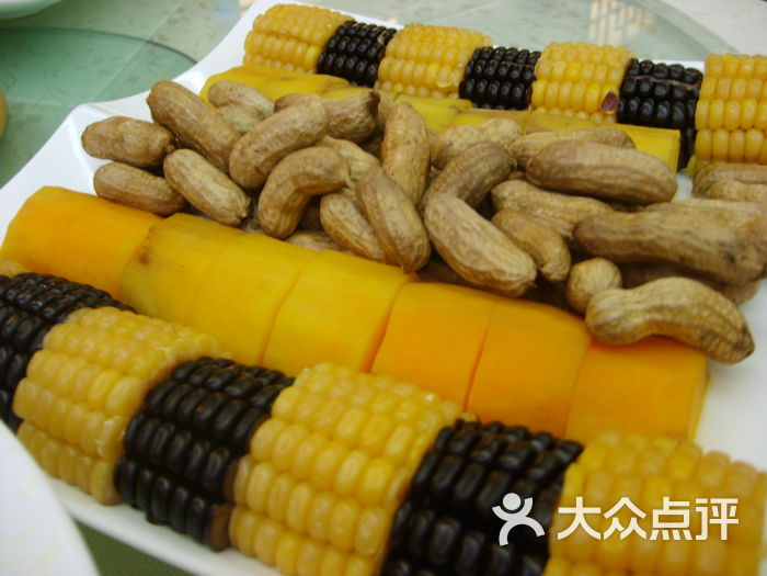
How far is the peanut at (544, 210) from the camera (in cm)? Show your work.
Edges: (499, 184), (610, 212)
Actual span ≈ 3.7 cm
Span in the image = √((610 − 499)² + (212 − 184)²) = 114 px
Focal length ≈ 780 px
Depth = focal length × actual span / span in the image = 780 × 3.7 / 114 = 25.3 cm
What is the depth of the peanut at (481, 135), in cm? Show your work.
Edges: (431, 157), (521, 129)
Actual span ≈ 3.6 cm
Span in the image = √((521 − 431)² + (157 − 129)²) = 94 px
Depth = focal length × actual span / span in the image = 780 × 3.6 / 94 = 29.9 cm
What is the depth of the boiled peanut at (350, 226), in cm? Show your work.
Edges: (345, 189), (382, 262)
Actual span ≈ 2.6 cm
Span in the image = √((382 − 345)² + (262 − 189)²) = 82 px
Depth = focal length × actual span / span in the image = 780 × 2.6 / 82 = 24.7 cm
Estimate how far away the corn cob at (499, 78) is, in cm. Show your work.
Edges: (462, 78), (534, 78)
Actual span ≈ 3.1 cm
Span in the image = 534 − 462 = 72 px
Depth = focal length × actual span / span in the image = 780 × 3.1 / 72 = 33.6 cm
